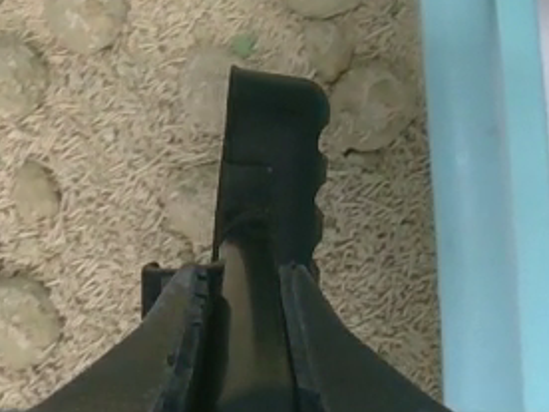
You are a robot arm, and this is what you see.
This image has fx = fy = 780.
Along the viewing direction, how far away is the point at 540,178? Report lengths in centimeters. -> around 23.1 centimetres
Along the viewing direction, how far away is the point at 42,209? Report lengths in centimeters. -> around 31.9 centimetres
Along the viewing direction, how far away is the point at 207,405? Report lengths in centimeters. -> around 9.6 centimetres
